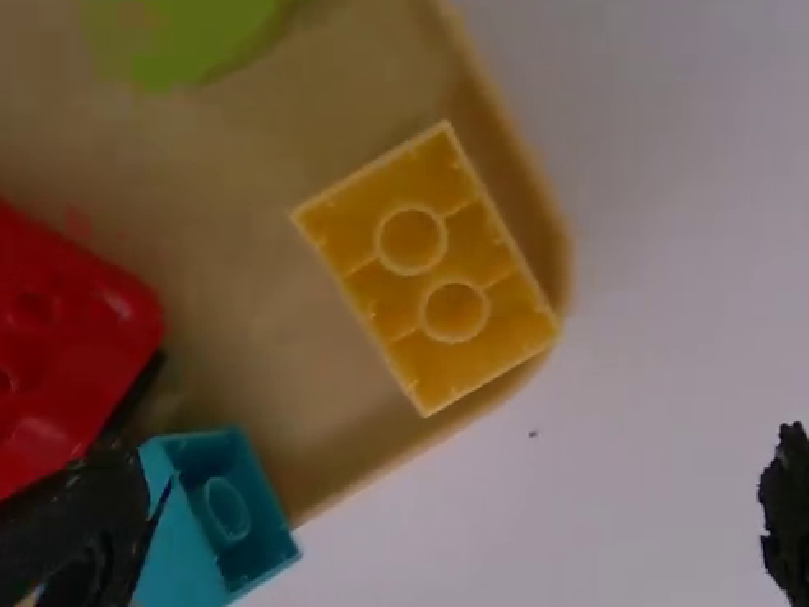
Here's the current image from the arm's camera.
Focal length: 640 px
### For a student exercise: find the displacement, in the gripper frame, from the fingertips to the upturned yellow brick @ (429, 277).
left: 0.004 metres, up: 0.013 metres, forward: 0.038 metres

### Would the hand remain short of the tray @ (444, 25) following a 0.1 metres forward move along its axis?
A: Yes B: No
B

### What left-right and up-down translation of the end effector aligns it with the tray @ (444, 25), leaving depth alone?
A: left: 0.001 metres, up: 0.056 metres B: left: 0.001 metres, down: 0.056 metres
A

